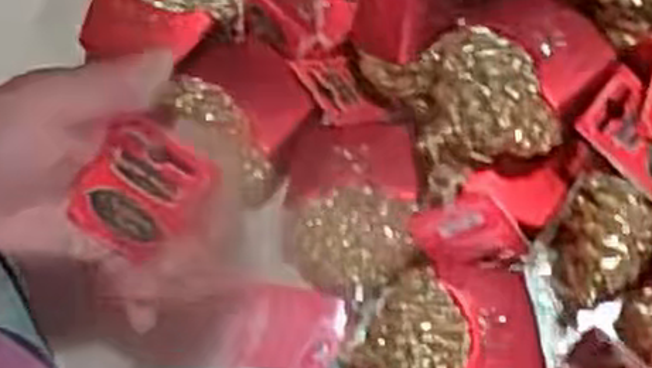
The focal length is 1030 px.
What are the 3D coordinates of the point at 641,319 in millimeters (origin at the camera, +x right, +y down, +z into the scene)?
(157, 67, 502)

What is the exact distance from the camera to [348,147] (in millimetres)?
550

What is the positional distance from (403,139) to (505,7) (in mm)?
88

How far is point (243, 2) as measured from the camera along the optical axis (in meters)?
0.569

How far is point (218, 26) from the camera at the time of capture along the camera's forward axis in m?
0.573

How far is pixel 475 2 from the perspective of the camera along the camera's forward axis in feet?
1.712

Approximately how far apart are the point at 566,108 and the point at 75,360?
0.292 metres

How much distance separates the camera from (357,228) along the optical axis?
522 millimetres

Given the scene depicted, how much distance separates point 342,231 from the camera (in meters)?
0.523

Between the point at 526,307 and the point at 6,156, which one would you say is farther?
the point at 526,307

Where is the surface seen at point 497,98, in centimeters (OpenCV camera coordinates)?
(8.1, -4.1, 48.4)

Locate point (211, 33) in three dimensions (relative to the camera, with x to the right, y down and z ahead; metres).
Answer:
(-0.063, -0.083, 0.574)

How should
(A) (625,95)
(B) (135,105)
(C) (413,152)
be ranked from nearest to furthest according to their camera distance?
(B) (135,105) < (A) (625,95) < (C) (413,152)

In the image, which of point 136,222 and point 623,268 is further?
point 623,268

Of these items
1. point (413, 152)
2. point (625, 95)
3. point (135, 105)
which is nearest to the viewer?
point (135, 105)

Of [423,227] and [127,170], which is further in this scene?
[423,227]

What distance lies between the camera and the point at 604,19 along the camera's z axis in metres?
0.497

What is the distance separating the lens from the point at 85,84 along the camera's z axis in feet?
1.245

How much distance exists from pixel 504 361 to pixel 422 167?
0.358 feet

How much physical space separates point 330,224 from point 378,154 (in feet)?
0.161

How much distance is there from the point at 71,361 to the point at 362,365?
159mm

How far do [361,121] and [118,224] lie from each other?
0.573 feet

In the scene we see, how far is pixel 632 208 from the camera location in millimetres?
478
